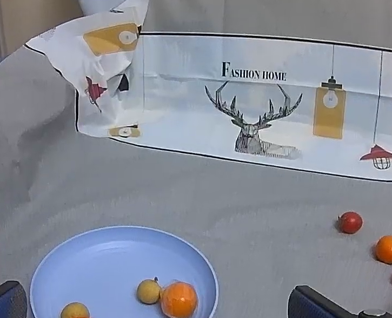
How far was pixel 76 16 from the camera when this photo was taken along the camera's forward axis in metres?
1.01

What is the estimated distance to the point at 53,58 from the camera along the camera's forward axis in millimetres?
662

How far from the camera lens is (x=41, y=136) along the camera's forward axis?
58.5cm

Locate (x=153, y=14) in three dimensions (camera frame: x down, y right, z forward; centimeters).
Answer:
(-28.8, -8.0, 76.8)

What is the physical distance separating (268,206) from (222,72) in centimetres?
32.1

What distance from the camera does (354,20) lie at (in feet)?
2.25

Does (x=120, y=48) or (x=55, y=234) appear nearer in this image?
(x=55, y=234)

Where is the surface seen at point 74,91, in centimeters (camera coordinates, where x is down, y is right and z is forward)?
(-12.0, -20.9, 67.4)

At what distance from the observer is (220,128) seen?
77.5 cm

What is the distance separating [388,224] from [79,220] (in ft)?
1.43

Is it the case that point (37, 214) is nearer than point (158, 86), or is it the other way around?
point (37, 214)

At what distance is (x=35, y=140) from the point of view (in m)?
0.57

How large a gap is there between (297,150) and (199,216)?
0.874 ft

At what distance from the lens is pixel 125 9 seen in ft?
2.37

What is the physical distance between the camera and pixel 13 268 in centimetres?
43.0

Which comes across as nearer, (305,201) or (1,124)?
(1,124)

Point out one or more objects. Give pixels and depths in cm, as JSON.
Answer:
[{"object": "blue plate", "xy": [108, 251], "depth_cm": 45.9}]

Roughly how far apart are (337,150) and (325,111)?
85 mm
